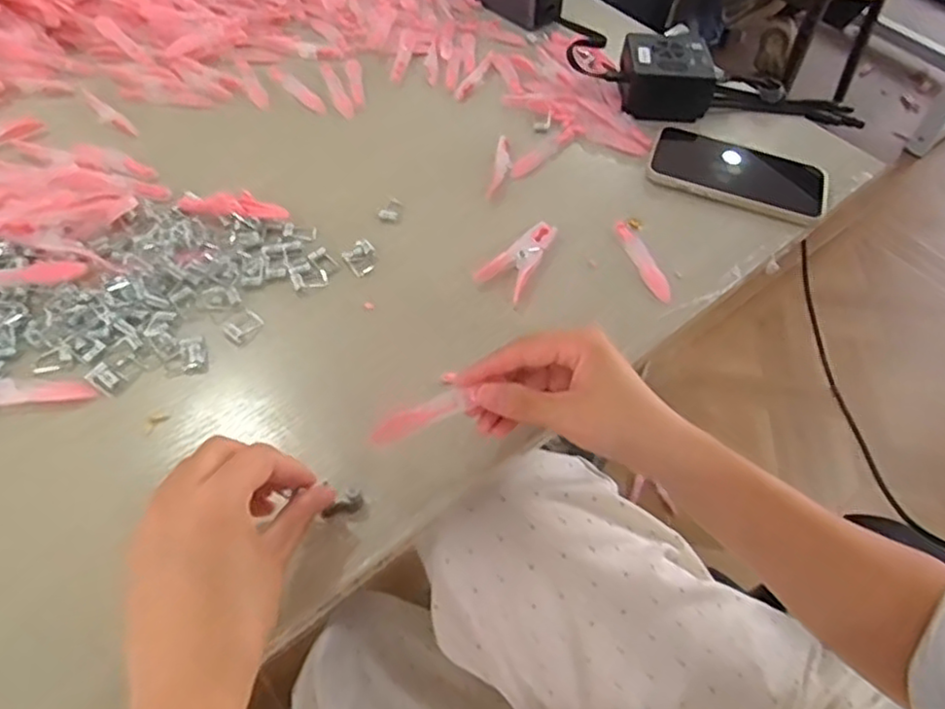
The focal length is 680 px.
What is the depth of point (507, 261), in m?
0.491
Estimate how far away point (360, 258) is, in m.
0.487
